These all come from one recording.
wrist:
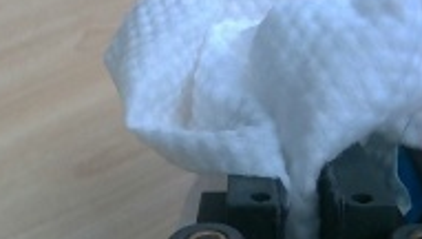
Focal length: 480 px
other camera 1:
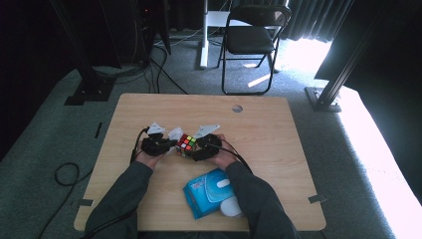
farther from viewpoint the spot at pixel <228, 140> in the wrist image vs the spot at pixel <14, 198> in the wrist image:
spot at pixel <14, 198> in the wrist image
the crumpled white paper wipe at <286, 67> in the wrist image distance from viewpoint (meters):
0.09
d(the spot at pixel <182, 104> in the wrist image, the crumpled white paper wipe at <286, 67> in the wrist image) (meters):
0.02
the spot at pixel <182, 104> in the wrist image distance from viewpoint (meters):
0.10
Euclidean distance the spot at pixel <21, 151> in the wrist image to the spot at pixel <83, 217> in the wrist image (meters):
0.04
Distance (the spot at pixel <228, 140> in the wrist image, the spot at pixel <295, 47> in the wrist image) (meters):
0.02
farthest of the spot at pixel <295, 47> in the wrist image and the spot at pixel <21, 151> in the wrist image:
spot at pixel <21, 151> in the wrist image
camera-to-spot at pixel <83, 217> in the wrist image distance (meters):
0.17
